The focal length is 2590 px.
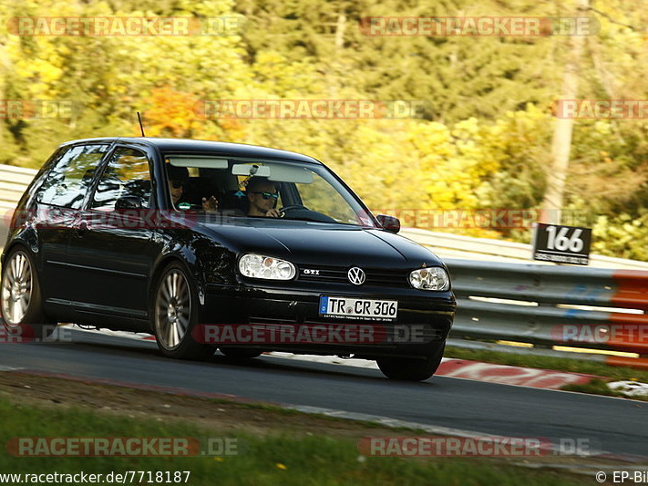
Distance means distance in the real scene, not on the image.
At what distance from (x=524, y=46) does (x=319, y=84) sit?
8.80 m

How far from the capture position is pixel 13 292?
21346 mm

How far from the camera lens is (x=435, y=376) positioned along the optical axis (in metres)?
20.2

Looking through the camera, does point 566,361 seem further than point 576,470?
Yes

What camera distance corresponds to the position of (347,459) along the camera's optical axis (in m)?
10.3

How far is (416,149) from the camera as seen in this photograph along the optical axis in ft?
192

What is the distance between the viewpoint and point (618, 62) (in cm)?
5629

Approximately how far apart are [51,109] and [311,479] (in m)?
46.0

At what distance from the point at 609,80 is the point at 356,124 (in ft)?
19.5

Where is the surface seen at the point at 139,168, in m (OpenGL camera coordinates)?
(-1.39, 0.56, -19.51)

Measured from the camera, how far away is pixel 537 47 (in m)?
69.8

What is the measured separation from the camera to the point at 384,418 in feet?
42.8

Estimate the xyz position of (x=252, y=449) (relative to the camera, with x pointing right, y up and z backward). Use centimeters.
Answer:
(-29, -83, -1039)

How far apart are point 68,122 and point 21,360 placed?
3982cm

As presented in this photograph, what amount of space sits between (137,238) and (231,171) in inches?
42.9

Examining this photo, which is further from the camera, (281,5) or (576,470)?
(281,5)

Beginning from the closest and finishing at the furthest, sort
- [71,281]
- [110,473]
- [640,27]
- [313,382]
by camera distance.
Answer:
[110,473] → [313,382] → [71,281] → [640,27]

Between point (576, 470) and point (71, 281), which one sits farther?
point (71, 281)

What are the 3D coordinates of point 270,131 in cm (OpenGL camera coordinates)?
(-120, 248, -5759)

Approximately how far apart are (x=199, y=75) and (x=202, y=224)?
4166 centimetres

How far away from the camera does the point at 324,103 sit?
61.0 metres

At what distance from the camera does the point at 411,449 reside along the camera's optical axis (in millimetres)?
11135

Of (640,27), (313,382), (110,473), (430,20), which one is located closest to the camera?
(110,473)
